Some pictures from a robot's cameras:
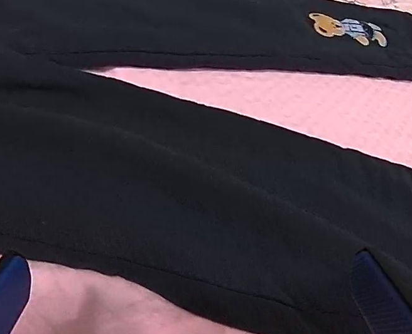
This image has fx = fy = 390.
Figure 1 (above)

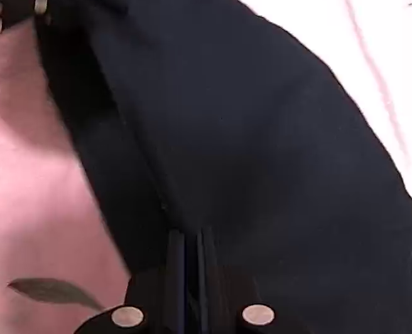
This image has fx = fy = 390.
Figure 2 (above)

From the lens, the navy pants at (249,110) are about twenty-one centimetres away.
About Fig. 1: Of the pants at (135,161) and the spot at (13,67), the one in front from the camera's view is the pants at (135,161).
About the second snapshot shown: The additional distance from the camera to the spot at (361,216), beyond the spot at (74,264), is three centimetres.
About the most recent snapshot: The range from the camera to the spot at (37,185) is eighteen centimetres.
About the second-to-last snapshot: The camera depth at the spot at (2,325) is nine centimetres.
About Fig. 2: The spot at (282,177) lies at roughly nineteen centimetres from the camera.
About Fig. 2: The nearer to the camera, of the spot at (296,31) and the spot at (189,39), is the spot at (189,39).
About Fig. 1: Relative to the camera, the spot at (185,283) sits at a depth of sixteen centimetres.
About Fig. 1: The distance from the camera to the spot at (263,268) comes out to seventeen centimetres.
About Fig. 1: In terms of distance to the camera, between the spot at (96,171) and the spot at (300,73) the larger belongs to the spot at (300,73).
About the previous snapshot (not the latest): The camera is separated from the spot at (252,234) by eighteen centimetres.
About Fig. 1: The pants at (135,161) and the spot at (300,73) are seventeen centimetres apart.
